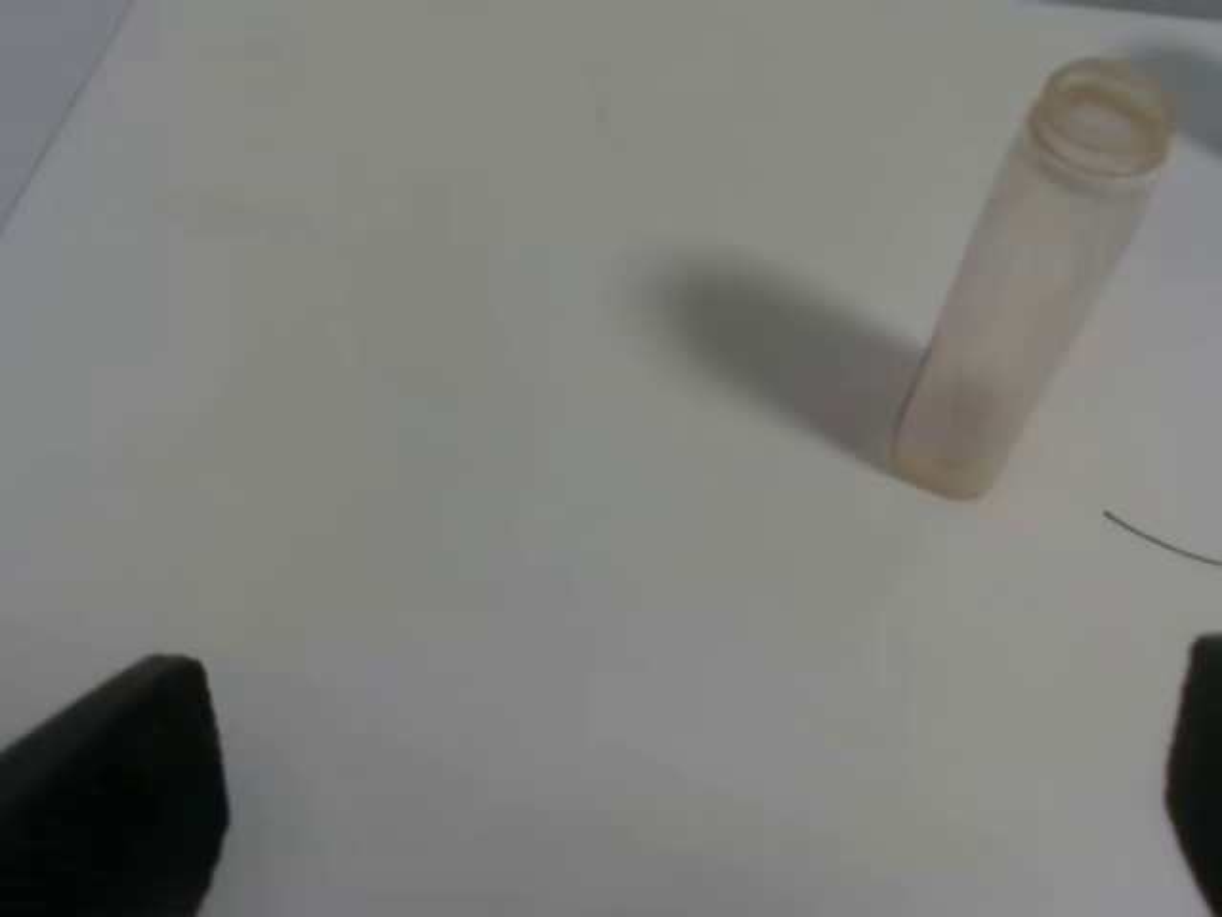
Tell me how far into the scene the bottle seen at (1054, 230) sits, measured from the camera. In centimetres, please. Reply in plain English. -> The bottle seen at (1054, 230) sits 31.4 centimetres from the camera.
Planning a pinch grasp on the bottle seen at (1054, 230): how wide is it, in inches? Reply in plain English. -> In reality, the bottle seen at (1054, 230) is 1.5 inches wide.
